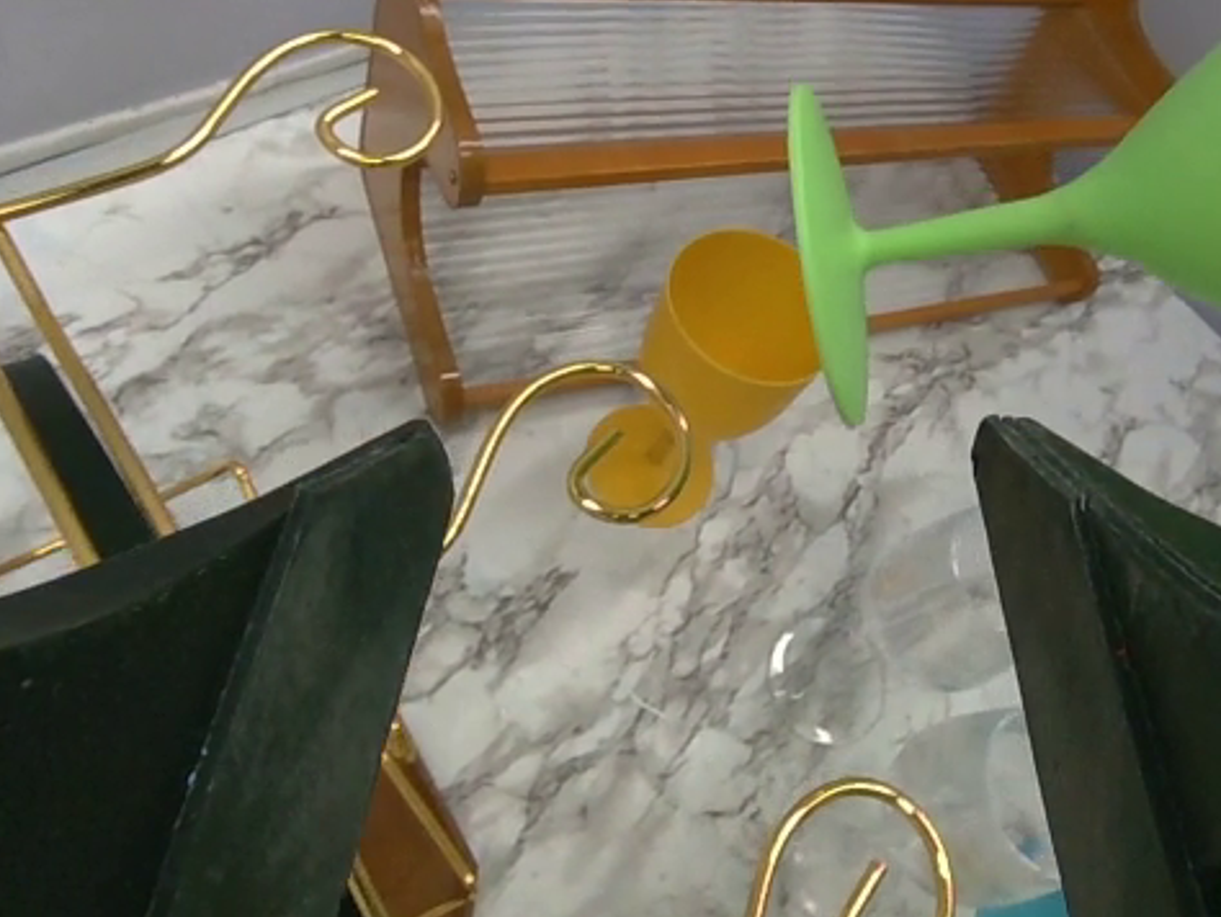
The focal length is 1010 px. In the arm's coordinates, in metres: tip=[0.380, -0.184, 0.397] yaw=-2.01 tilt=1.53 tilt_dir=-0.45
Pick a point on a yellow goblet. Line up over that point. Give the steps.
Yellow goblet: pixel (761, 333)
Going straight down, the gripper lands at: (419, 843)
Gap right in the image ≈ 0.110 m
Gap up in the image ≈ 0.219 m
Image right, in the arm's axes = (cos(yaw), sin(yaw)) = (cos(-2.01), sin(-2.01)) = (-0.425, -0.905)
Image up, in the arm's axes = (-sin(yaw), cos(yaw)) = (0.905, -0.425)
Move = gap right × image right + gap up × image up = 0.110 × (-0.425, -0.905) + 0.219 × (0.905, -0.425) = (0.151, -0.193) m
New position = tip + move = (0.380, -0.184) + (0.151, -0.193) = (0.531, -0.377) m
Length of the move = √(0.151² + (-0.193)²) = 0.245 m
Lined up already (within 0.02 m)? 0.245 ≥ 0.02, so no
